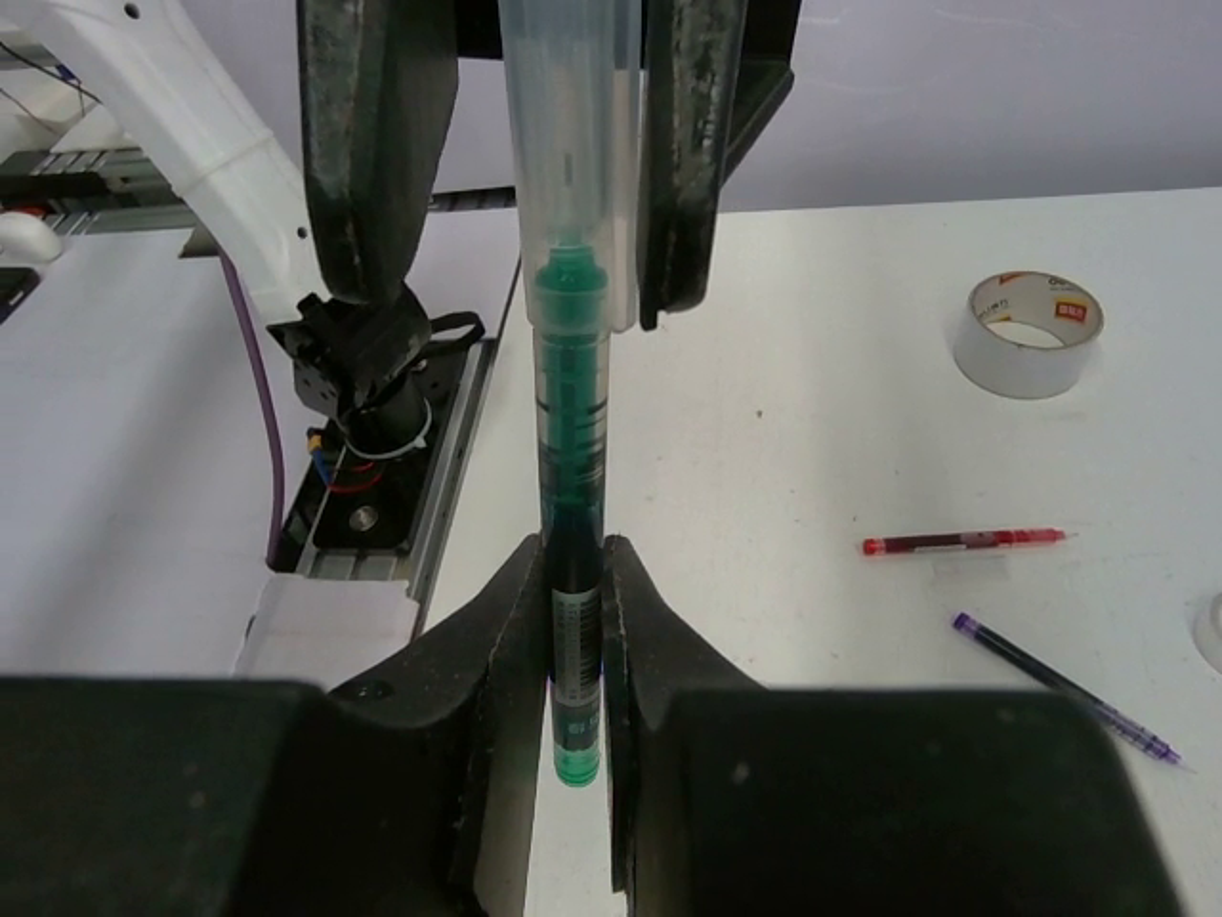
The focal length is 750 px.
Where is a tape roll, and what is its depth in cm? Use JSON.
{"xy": [1012, 363], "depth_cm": 49.3}
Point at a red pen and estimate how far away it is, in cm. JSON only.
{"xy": [1007, 535], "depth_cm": 44.3}
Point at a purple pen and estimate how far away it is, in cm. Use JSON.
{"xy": [1135, 734], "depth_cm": 36.7}
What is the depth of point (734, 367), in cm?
56.5
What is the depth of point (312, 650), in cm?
46.1
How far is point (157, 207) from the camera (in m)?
0.84
